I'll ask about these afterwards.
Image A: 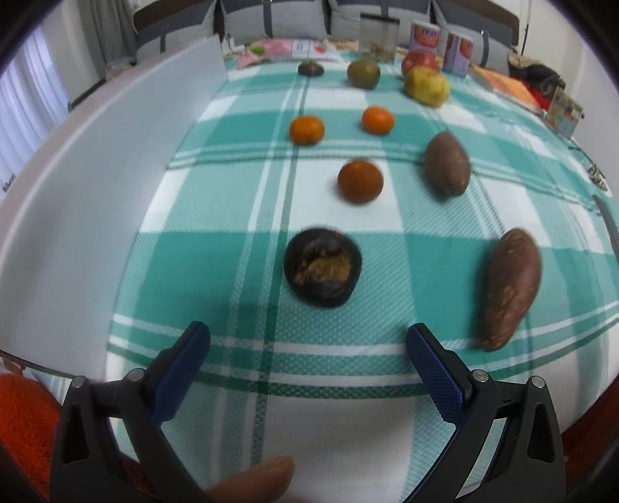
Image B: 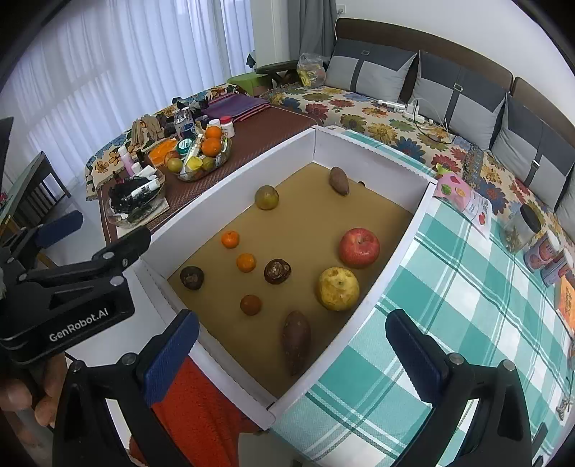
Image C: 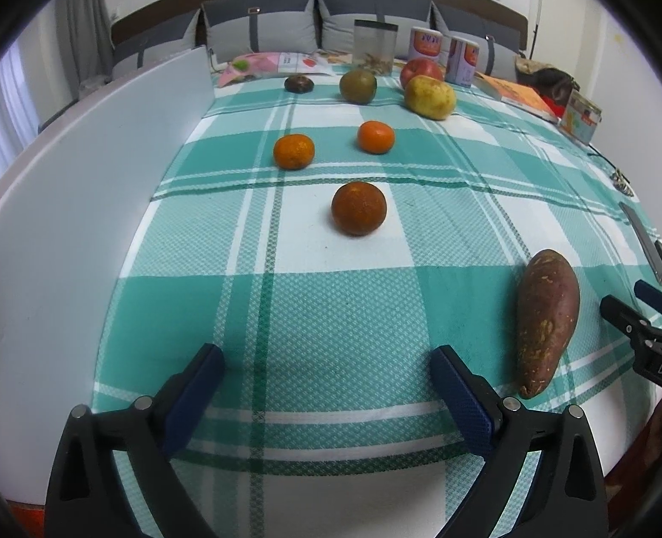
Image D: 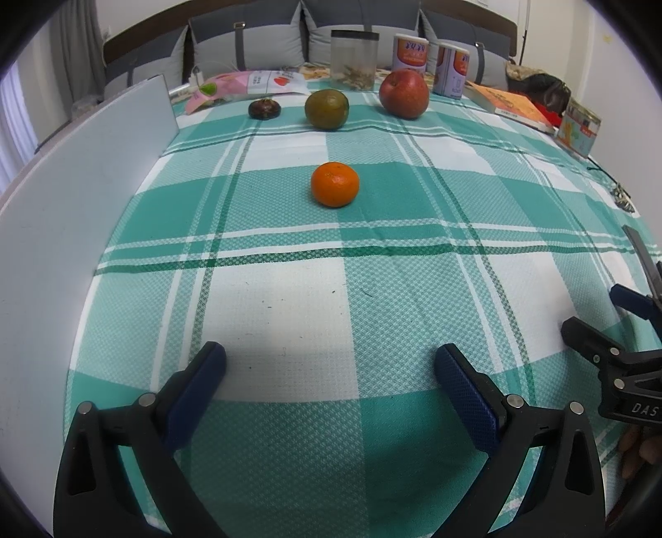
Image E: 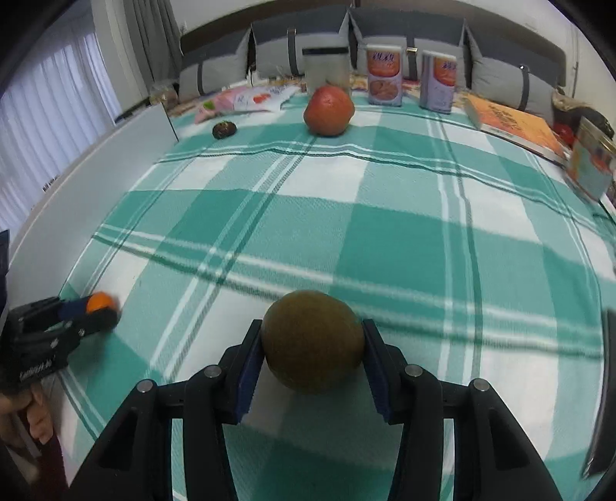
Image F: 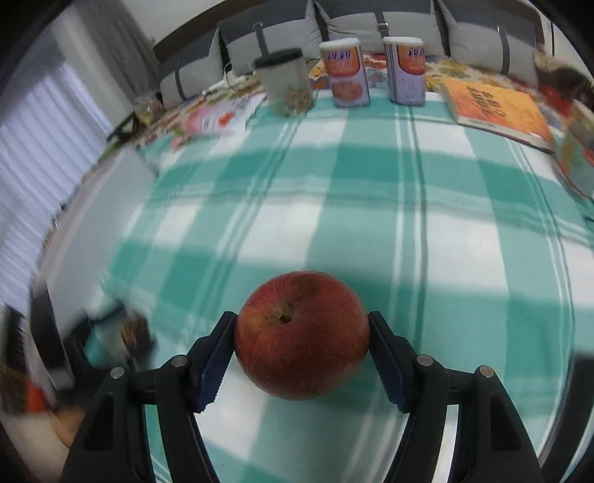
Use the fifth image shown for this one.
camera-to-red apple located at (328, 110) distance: 23.3 centimeters
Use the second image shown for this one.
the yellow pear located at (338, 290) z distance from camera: 29.7 centimeters
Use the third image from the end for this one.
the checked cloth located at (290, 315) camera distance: 12.2 centimeters
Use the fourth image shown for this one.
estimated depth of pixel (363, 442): 8.7 centimeters
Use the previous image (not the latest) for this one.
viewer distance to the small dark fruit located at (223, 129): 31.6 centimeters
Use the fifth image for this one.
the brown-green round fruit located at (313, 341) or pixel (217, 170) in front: the brown-green round fruit located at (313, 341)
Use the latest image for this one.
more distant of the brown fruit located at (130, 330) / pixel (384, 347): the brown fruit located at (130, 330)
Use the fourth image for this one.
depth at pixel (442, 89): 37.2 centimeters
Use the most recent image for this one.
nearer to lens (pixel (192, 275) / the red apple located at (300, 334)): the red apple located at (300, 334)
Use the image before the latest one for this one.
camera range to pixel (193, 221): 20.6 centimeters
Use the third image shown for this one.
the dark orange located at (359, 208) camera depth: 13.8 centimeters
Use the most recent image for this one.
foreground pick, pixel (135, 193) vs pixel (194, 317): pixel (194, 317)
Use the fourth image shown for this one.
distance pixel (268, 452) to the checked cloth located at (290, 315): 6.6 centimeters
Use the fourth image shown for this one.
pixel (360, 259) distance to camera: 14.1 centimeters
